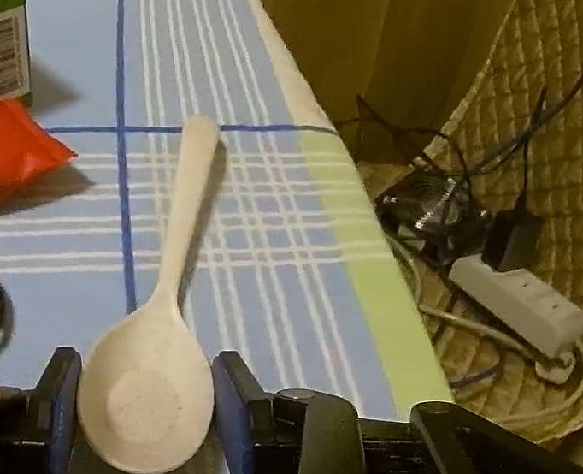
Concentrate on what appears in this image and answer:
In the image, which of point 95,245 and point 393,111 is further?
point 393,111

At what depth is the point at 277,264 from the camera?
0.216 m

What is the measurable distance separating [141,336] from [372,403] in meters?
0.071

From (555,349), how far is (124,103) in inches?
19.15

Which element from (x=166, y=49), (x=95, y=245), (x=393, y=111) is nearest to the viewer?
(x=95, y=245)

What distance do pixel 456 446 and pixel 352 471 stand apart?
0.59 inches

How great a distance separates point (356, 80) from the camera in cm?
84.0

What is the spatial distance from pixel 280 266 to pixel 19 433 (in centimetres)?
13.3

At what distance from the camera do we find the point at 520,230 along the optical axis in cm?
64.3

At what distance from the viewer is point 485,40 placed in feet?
2.794

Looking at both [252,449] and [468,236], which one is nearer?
[252,449]

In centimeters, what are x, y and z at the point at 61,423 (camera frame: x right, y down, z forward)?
(-3.8, 3.2, 10.1)

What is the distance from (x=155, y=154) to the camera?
0.808 ft

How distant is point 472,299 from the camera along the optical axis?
66.1 centimetres

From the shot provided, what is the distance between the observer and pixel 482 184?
0.741 metres

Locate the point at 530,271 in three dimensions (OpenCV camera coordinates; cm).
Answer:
(27.2, 4.0, 68.7)

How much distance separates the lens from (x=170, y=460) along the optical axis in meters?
0.146

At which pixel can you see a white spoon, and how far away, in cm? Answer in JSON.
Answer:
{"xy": [159, 375], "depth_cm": 15.0}
